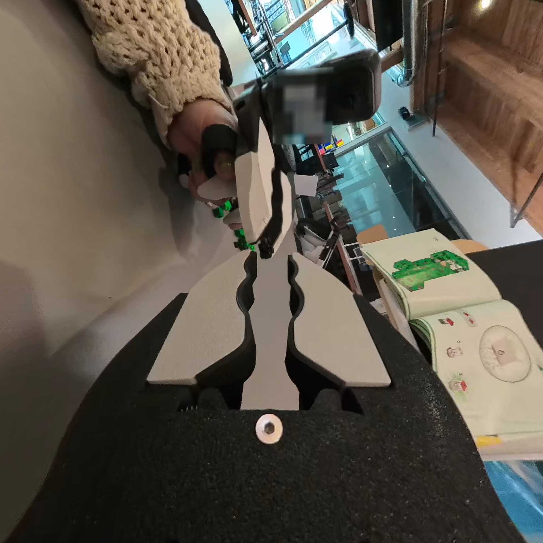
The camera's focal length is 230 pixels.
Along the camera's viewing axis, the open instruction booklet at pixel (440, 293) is 41 cm out.
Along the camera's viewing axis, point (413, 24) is 346 cm out.
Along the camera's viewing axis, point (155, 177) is 20 cm out.
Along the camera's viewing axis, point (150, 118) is 22 cm out.
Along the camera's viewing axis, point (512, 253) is 45 cm out.
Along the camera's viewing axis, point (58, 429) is 10 cm out.
